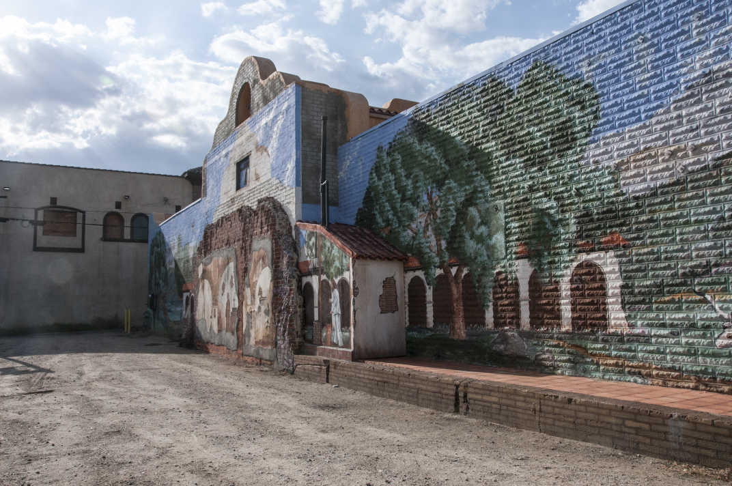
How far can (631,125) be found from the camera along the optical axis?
6.92 meters

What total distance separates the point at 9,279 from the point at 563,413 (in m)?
25.9

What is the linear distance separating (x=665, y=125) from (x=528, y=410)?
3.81m

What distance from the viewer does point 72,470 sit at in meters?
4.52

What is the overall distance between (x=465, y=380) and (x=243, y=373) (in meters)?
6.20

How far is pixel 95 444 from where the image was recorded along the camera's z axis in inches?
211

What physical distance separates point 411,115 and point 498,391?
241 inches

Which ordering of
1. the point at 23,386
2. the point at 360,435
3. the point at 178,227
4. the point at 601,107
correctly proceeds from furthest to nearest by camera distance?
the point at 178,227 > the point at 23,386 > the point at 601,107 > the point at 360,435

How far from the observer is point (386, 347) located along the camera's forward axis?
392 inches

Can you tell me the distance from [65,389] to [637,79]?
32.1 feet

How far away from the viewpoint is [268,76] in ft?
49.8

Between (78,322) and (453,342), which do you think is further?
(78,322)

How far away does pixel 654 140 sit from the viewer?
665 cm

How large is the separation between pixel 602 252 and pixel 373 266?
4.19 meters

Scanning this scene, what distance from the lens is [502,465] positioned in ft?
15.1

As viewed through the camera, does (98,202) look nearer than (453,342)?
No

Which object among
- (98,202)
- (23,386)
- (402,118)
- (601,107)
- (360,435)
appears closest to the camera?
(360,435)

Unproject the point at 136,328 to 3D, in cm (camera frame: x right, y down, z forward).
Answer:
(-1104, 413, 2600)

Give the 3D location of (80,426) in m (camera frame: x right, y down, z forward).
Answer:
(-3.26, 2.10, 6.16)

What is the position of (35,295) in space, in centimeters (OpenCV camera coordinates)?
(-1501, 241, 2453)

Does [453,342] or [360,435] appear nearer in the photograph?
[360,435]

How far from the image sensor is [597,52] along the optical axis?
7.43m

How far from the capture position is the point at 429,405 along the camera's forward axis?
23.9 ft
